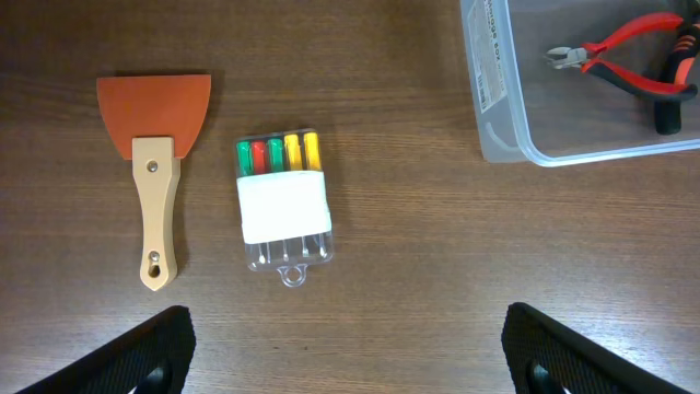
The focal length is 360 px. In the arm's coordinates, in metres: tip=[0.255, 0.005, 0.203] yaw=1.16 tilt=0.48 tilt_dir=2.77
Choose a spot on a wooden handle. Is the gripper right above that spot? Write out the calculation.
Wooden handle: at (156, 164)
Where the gripper would land: (355, 243)
Error right in the picture: about -0.167 m
Error up in the picture: about 0.066 m
Picture right, in the arm's axes = (cos(yaw), sin(yaw)) = (cos(1.16), sin(1.16)) = (0.399, 0.917)
Picture up, in the arm's axes = (-sin(yaw), cos(yaw)) = (-0.917, 0.399)
Move = error right * picture right + error up * picture up = -0.167 * (0.399, 0.917) + 0.066 * (-0.917, 0.399) = (-0.127, -0.127) m
Goal = tip + move = (0.255, 0.005) + (-0.127, -0.127) = (0.128, -0.122) m
Distance to move = sqrt((-0.127)^2 + (-0.127)^2) = 0.180 m
Lined up (within 0.02 m)? 0.180 >= 0.02, so no
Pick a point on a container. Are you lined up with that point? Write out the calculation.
Container: at (286, 213)
Where the gripper would land: (355, 243)
Error right in the picture: about -0.055 m
Error up in the picture: about 0.026 m
Picture right, in the arm's axes = (cos(yaw), sin(yaw)) = (cos(1.16), sin(1.16)) = (0.399, 0.917)
Picture up, in the arm's axes = (-sin(yaw), cos(yaw)) = (-0.917, 0.399)
Move = error right * picture right + error up * picture up = -0.055 * (0.399, 0.917) + 0.026 * (-0.917, 0.399) = (-0.046, -0.040) m
Goal = tip + move = (0.255, 0.005) + (-0.046, -0.040) = (0.209, -0.035) m
Distance to move = sqrt((-0.046)^2 + (-0.040)^2) = 0.061 m
Lined up (within 0.02 m)? 0.061 >= 0.02, so no
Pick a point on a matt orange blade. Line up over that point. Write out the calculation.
Matt orange blade: at (151, 105)
Where the gripper would land: (355, 243)
Error right in the picture: about -0.173 m
Error up in the picture: about 0.117 m
Picture right, in the arm's axes = (cos(yaw), sin(yaw)) = (cos(1.16), sin(1.16)) = (0.399, 0.917)
Picture up, in the arm's axes = (-sin(yaw), cos(yaw)) = (-0.917, 0.399)
Move = error right * picture right + error up * picture up = -0.173 * (0.399, 0.917) + 0.117 * (-0.917, 0.399) = (-0.176, -0.112) m
Goal = tip + move = (0.255, 0.005) + (-0.176, -0.112) = (0.079, -0.107) m
Distance to move = sqrt((-0.176)^2 + (-0.112)^2) = 0.209 m
Already lined up (within 0.02 m)? 0.209 >= 0.02, so no
